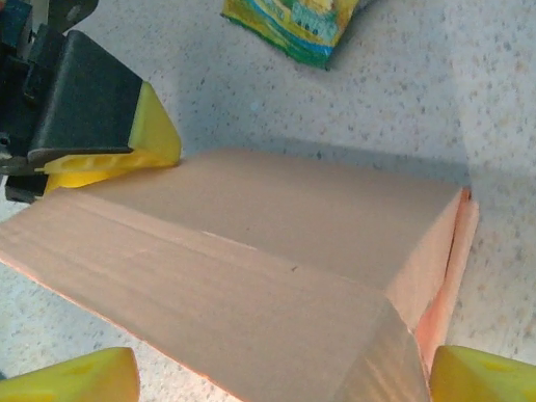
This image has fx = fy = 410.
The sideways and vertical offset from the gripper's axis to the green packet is 0.012 metres right and 0.079 metres up.
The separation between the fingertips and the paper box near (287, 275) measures 0.024 metres.
